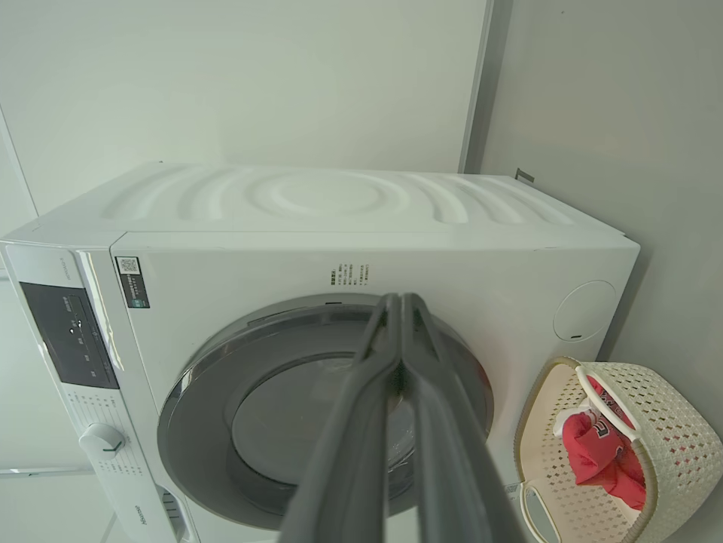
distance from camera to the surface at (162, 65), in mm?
Approx. 846 mm.
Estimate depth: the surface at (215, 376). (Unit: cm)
Approx. 44.6 cm.
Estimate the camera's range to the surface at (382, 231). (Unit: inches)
Approx. 18.7 in.
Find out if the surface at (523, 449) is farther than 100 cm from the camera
No.
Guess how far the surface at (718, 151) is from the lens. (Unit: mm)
Approx. 410 mm.
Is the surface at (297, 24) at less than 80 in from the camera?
Yes.
